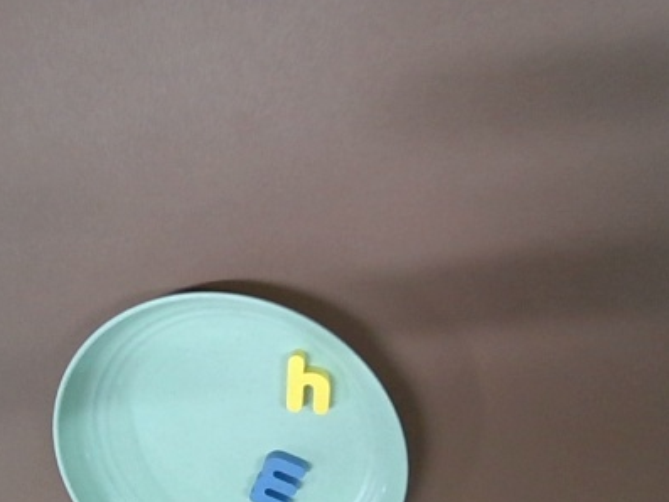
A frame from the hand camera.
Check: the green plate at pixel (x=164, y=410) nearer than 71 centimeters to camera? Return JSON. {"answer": true}
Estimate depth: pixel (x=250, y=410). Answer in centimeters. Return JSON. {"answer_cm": 36.6}
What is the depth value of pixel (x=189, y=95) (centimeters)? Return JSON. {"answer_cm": 32.9}
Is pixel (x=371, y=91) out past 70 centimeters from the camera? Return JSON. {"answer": false}
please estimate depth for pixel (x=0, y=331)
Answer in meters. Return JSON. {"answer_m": 0.377}
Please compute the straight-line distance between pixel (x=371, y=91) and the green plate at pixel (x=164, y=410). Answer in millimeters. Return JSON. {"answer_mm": 211}
